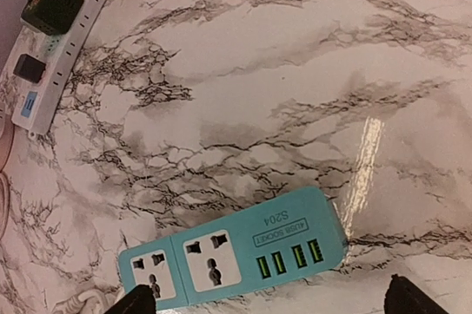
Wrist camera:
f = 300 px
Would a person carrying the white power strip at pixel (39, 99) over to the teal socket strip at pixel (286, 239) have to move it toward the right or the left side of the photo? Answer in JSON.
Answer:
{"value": "right"}
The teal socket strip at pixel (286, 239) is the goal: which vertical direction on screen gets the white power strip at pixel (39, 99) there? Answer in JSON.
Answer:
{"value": "down"}
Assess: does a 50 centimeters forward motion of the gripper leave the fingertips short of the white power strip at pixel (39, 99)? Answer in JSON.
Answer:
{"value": false}
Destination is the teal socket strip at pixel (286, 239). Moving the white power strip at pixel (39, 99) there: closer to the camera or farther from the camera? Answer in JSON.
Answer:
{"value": "closer"}
